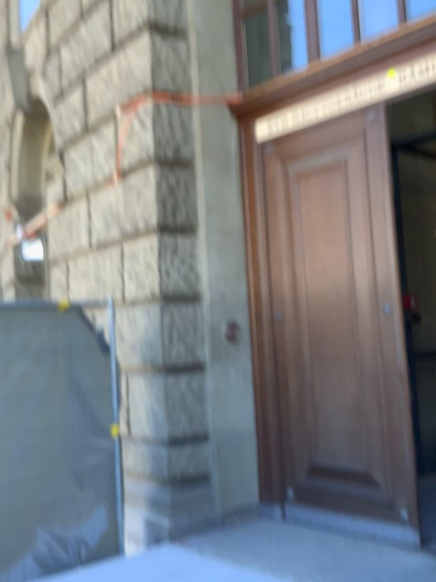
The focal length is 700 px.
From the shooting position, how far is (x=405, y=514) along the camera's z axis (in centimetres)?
439

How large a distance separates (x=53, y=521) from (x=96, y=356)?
1149 mm

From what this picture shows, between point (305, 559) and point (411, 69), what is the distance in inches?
120

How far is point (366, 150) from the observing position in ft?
15.0

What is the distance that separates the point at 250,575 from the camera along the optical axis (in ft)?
13.2

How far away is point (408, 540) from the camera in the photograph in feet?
14.3

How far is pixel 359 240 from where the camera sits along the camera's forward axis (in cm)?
466

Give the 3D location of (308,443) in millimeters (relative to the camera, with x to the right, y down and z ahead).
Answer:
(641, 1080, 4975)

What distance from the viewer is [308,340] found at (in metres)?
4.96

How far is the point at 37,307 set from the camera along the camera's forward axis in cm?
469

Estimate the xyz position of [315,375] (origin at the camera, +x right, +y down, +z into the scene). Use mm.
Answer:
(683, 597, 4929)

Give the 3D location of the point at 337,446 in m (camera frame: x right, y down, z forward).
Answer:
(0.82, 1.06, 4.79)

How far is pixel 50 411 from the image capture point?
480cm

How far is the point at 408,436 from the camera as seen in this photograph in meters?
4.45

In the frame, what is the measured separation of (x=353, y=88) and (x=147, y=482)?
3.09m
